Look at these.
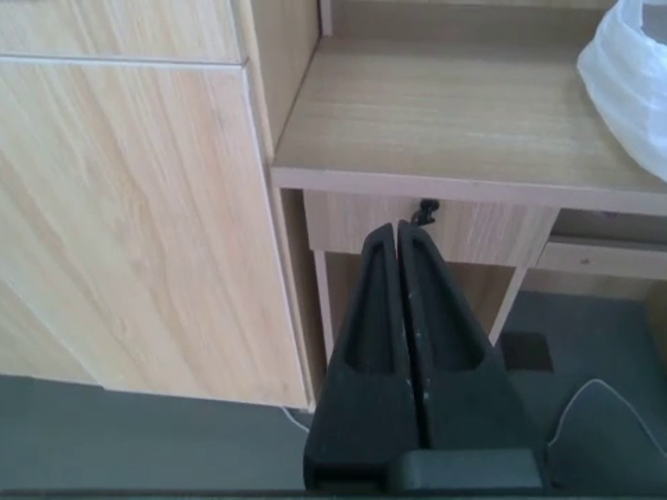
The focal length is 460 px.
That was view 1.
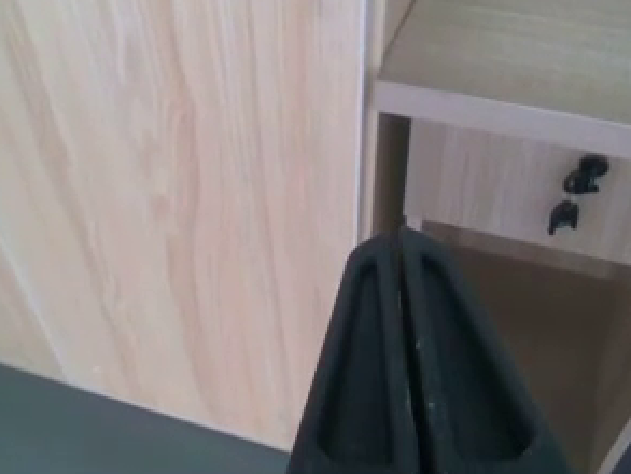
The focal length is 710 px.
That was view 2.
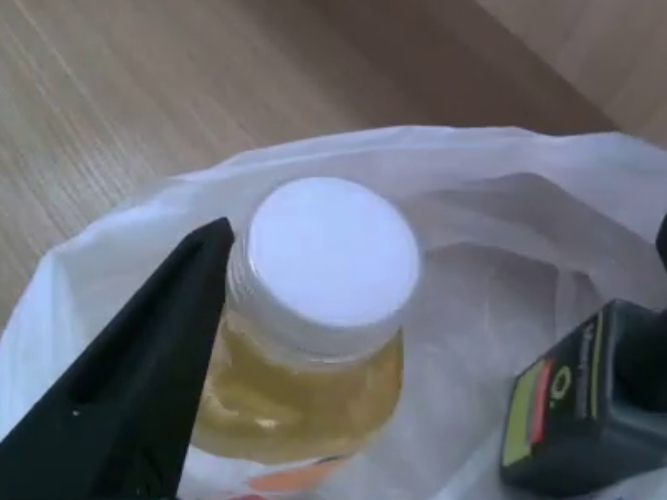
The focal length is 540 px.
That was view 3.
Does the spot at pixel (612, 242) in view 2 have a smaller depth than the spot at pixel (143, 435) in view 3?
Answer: No
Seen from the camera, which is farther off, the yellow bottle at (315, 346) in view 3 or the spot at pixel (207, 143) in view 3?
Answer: The spot at pixel (207, 143) in view 3
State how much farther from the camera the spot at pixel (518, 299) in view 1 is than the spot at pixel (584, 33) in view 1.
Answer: 48.6 cm
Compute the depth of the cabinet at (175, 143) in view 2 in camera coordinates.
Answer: 62.5 cm
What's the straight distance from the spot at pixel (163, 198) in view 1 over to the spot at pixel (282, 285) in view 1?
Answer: 19.0 cm
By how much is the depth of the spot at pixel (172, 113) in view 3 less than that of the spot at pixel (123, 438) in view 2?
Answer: 62.2 cm
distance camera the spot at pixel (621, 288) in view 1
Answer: 112.5 cm
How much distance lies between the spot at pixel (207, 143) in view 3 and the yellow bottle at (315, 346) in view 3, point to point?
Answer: 24.1 cm
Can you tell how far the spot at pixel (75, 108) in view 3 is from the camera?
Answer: 34.9 cm
